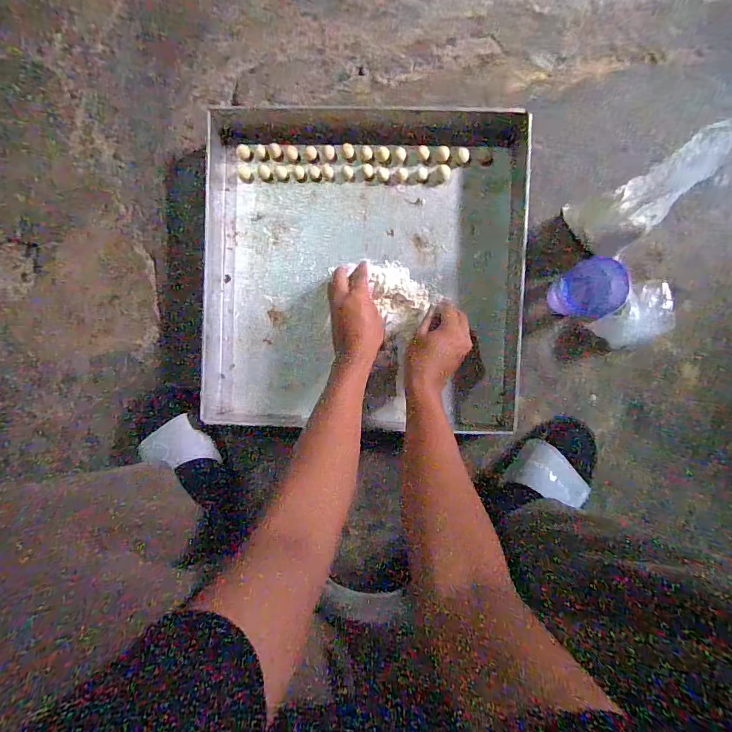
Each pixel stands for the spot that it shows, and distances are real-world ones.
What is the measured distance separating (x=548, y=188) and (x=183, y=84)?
581 millimetres

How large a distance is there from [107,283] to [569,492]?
0.770 m

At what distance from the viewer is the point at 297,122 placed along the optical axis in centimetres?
63.7

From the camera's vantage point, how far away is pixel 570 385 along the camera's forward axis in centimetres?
64.0

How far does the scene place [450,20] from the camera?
63.6 cm

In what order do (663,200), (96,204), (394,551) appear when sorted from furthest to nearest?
1. (96,204)
2. (663,200)
3. (394,551)

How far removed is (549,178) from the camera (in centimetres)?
62.8

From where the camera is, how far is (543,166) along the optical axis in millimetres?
626

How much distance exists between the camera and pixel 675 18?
62.7 cm

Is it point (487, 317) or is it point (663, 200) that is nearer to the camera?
point (663, 200)

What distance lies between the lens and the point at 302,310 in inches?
26.47

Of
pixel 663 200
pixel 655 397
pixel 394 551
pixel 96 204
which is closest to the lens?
pixel 394 551

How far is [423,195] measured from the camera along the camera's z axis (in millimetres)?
642

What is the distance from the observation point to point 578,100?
0.616m

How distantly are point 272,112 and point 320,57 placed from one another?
116mm

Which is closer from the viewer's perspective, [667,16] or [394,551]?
[394,551]

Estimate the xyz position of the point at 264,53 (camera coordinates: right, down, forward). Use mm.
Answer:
(-157, -481, 653)

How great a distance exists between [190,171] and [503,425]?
626mm

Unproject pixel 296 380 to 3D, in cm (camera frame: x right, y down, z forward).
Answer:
(-11.1, 2.4, 67.8)

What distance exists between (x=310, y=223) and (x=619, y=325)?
47.5 centimetres

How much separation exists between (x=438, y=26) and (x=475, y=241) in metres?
0.327

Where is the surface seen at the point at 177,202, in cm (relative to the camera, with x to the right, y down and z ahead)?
(-30.1, -26.1, 67.6)

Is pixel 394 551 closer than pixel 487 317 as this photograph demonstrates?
Yes
